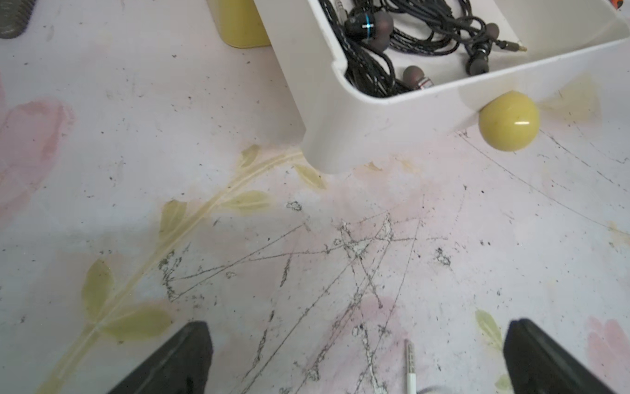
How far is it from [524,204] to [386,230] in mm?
135

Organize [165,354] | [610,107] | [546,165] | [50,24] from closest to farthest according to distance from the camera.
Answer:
[165,354] → [50,24] → [546,165] → [610,107]

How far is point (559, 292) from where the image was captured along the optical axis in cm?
23.0

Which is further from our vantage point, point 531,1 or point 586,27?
point 531,1

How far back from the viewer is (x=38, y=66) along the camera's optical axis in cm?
21.4

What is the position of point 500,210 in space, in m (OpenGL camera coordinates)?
(0.155, -0.010, -0.245)

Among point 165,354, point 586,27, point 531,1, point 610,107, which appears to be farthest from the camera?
point 610,107

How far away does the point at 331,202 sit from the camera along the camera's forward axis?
220 mm

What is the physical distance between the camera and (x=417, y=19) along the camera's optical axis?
0.598ft

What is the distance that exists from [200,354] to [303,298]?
101 mm

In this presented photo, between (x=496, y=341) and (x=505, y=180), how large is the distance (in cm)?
12.4

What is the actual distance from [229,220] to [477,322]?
176 millimetres

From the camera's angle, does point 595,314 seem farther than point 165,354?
Yes

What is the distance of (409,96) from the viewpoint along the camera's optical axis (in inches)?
3.91

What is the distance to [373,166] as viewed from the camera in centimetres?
23.6

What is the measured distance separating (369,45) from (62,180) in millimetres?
182

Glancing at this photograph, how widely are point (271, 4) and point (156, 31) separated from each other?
0.144 meters

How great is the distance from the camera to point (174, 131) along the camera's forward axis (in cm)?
21.6

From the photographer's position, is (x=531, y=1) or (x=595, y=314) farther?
(x=595, y=314)

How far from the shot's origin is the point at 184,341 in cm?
9.3

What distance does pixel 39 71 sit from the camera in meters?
0.213

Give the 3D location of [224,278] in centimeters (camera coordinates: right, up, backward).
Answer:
(-5.0, -4.2, -19.3)

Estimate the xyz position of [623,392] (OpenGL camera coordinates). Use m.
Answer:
(0.223, -0.132, -0.212)
